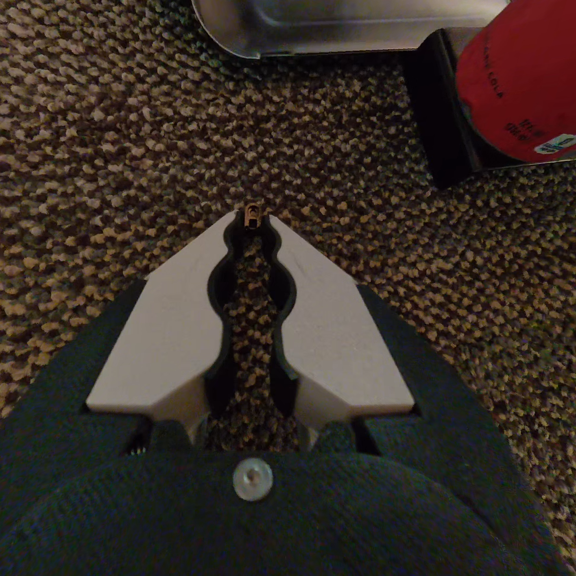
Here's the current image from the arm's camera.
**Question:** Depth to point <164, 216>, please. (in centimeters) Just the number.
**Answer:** 13.7

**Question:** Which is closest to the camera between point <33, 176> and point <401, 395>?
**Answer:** point <401, 395>

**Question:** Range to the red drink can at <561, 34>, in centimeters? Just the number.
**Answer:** 10.7

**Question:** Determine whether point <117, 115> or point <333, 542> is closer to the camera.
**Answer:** point <333, 542>

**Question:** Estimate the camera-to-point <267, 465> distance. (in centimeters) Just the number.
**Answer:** 5.5

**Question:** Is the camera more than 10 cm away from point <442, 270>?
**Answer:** yes

